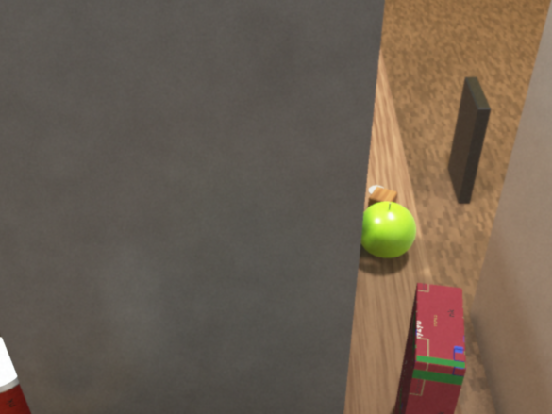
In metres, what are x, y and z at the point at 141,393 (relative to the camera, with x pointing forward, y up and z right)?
(0.560, -0.157, -0.113)

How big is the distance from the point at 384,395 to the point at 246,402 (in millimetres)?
222

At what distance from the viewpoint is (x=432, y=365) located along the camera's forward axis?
53.3 cm

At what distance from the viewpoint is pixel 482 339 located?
1728mm

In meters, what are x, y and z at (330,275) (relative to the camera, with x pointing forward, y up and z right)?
(0.453, -0.046, 0.036)

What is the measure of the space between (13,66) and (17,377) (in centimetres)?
31.0

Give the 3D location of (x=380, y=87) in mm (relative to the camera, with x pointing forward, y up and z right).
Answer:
(1240, 217, 189)

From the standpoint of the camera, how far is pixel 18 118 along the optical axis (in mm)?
396

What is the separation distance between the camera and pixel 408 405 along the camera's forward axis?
1.868ft

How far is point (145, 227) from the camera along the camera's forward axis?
44.2cm

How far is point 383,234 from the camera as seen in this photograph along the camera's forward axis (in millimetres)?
844

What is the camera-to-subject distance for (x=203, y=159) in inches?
15.86

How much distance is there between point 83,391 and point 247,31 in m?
0.364

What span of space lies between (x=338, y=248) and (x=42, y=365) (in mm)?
280

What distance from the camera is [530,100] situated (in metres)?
1.409

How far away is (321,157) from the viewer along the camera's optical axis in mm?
394
